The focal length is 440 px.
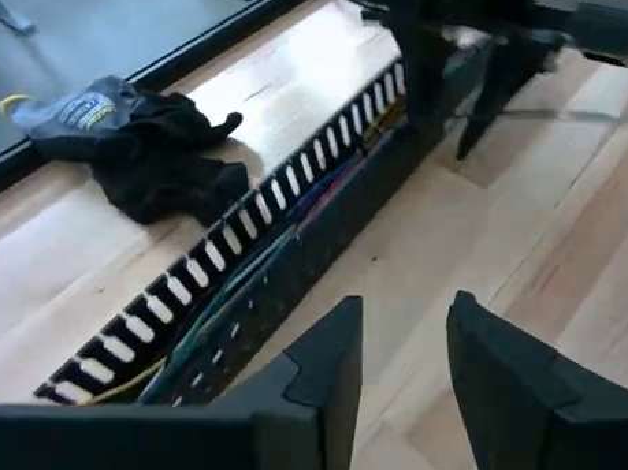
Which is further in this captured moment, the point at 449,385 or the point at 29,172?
the point at 29,172

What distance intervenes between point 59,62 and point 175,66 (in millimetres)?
2031

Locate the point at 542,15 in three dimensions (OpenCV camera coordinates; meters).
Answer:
(0.125, -0.121, 0.231)

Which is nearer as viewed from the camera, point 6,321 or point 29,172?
point 6,321

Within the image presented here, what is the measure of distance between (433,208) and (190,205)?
16.9 centimetres

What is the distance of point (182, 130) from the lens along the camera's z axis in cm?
33.7

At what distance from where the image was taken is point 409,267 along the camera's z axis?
0.269 meters

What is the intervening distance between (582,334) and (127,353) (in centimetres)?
25.4

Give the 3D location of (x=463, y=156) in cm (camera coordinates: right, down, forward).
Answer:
(9.8, -5.2, 28.3)

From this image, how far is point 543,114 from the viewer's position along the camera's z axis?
32.7 centimetres

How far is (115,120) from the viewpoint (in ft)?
1.199

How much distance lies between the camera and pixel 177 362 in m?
0.216

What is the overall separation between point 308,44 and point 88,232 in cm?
27.5

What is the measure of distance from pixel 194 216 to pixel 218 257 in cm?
6.4

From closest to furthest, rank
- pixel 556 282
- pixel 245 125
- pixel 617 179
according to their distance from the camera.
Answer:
pixel 556 282
pixel 617 179
pixel 245 125

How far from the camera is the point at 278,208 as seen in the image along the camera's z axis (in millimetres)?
273

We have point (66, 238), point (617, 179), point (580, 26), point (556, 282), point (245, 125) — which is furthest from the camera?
point (245, 125)

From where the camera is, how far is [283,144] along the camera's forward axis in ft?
1.197

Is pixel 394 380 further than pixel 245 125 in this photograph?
No

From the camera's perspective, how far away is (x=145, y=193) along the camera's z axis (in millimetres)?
332

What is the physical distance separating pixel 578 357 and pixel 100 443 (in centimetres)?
24.0

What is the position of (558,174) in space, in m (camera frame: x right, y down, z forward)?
(0.169, -0.042, 0.289)

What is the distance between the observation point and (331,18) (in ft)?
1.573
